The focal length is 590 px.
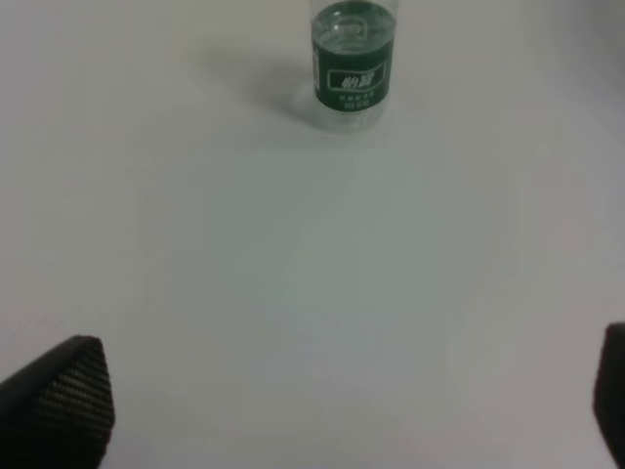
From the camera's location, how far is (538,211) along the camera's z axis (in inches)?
16.59

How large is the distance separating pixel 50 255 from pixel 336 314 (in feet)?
0.638

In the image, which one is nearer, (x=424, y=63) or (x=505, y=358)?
(x=505, y=358)

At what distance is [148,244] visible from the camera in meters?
0.404

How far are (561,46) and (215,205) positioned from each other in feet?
1.132

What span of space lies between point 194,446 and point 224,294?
96mm

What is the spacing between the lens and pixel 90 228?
412mm

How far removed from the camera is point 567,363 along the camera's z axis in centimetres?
10.6

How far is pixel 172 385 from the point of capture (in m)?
0.339

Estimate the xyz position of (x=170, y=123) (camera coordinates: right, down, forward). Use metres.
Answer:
(-0.119, -0.092, 0.478)

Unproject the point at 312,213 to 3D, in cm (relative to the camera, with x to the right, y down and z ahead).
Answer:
(-0.4, -1.8, 42.1)

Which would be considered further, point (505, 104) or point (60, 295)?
point (505, 104)

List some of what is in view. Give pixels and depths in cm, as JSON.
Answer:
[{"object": "bottle", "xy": [354, 63], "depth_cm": 41.1}]

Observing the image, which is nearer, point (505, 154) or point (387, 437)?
point (387, 437)

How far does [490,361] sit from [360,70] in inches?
8.39

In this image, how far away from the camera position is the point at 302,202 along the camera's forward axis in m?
0.427

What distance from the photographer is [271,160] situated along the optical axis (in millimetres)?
453

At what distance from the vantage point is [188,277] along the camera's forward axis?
38.7 centimetres
